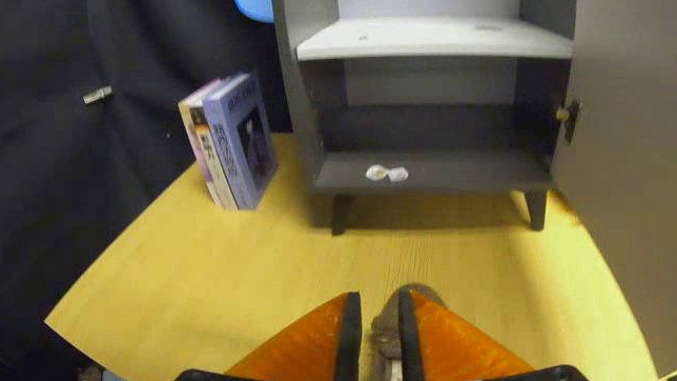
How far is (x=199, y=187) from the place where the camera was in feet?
2.333

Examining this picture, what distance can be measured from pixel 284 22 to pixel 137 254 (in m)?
0.532

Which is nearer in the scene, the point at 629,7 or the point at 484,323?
the point at 629,7

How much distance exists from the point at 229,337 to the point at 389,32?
1.721ft

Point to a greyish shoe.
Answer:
[392,380]

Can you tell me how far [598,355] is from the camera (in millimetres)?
285

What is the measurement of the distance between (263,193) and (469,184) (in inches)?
16.06

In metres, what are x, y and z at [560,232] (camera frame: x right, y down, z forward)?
(0.349, 0.087, 0.466)

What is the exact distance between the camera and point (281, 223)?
1.960 feet

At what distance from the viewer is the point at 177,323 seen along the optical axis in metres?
0.443

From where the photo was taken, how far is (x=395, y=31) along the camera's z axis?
41.8 centimetres

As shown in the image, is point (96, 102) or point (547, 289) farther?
point (96, 102)

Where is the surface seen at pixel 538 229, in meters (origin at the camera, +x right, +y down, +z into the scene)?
(0.313, 0.081, 0.480)

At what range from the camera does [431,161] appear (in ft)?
1.597

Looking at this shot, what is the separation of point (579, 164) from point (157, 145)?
112.5 cm

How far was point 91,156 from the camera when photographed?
877 mm

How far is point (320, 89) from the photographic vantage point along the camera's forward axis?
0.487 m

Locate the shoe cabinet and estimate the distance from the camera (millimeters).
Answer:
(426,38), 360 millimeters

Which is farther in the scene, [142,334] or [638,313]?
[142,334]
